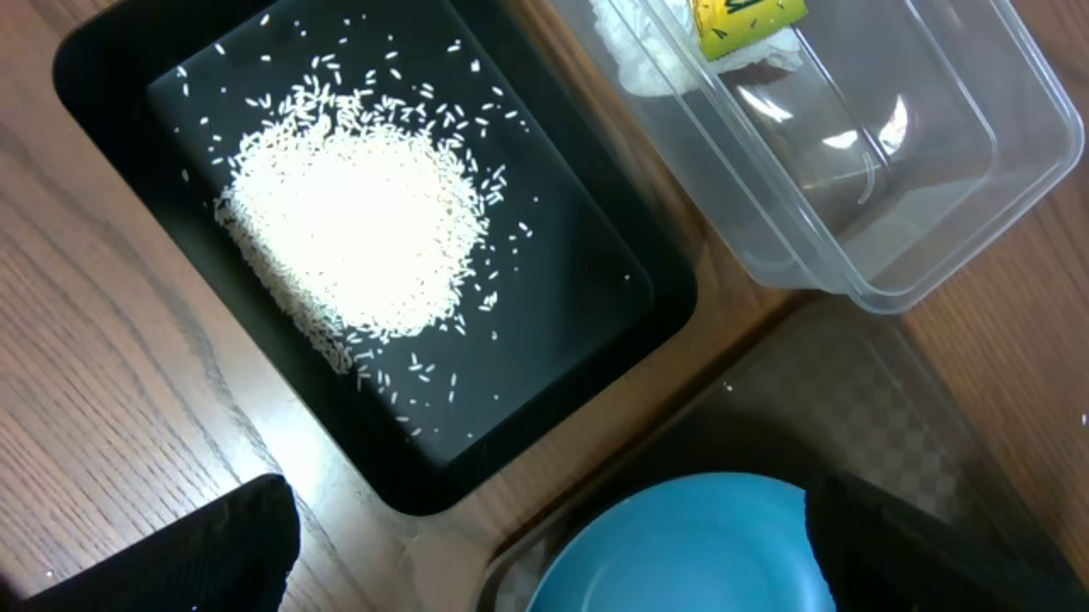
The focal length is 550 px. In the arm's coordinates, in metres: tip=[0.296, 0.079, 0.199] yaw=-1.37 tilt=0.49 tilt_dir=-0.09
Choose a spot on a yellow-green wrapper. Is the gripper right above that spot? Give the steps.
Yellow-green wrapper: pixel (735, 26)
Where the gripper would land: (489, 373)
Gap right in the picture ≈ 0.119 m
Gap up in the picture ≈ 0.177 m
Picture right, in the arm's axes = (cos(yaw), sin(yaw)) = (cos(-1.37), sin(-1.37)) = (0.199, -0.980)
Picture up, in the arm's axes = (-sin(yaw), cos(yaw)) = (0.980, 0.199)
Move = gap right × picture right + gap up × picture up = 0.119 × (0.199, -0.980) + 0.177 × (0.980, 0.199) = (0.197, -0.081) m
New position = tip + move = (0.296, 0.079) + (0.197, -0.081) = (0.493, -0.002) m
Distance to move = √(0.197² + (-0.081)²) = 0.213 m
Lined up (within 0.02 m)? 0.213 ≥ 0.02, so no
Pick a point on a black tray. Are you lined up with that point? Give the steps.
Black tray: pixel (599, 291)
Where the gripper would land: (489, 373)
Gap right in the picture ≈ 0.061 m
Gap up in the picture ≈ 0.045 m
Picture right, in the arm's axes = (cos(yaw), sin(yaw)) = (cos(-1.37), sin(-1.37)) = (0.199, -0.980)
Picture up, in the arm's axes = (-sin(yaw), cos(yaw)) = (0.980, 0.199)
Move = gap right × picture right + gap up × picture up = 0.061 × (0.199, -0.980) + 0.045 × (0.980, 0.199) = (0.056, -0.051) m
New position = tip + move = (0.296, 0.079) + (0.056, -0.051) = (0.352, 0.028) m
Distance to move = √(0.056² + (-0.051)²) = 0.076 m
Lined up (within 0.02 m)? 0.076 ≥ 0.02, so no
